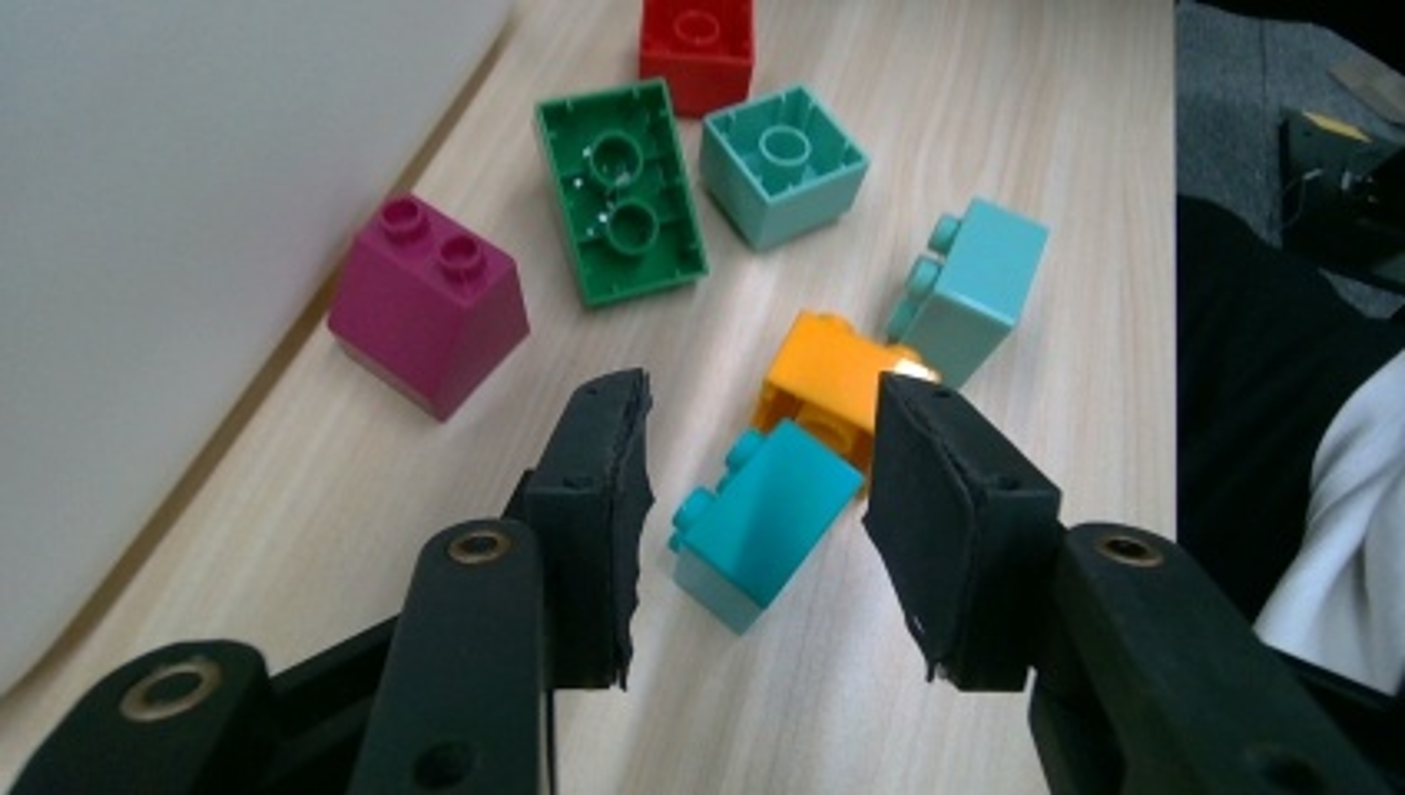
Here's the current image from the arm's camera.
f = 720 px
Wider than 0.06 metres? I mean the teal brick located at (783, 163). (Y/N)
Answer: N
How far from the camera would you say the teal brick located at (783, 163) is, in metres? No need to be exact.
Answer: 0.18 metres
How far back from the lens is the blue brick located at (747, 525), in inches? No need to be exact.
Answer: 5 inches
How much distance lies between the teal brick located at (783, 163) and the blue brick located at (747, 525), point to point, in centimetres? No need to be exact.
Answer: 10 centimetres
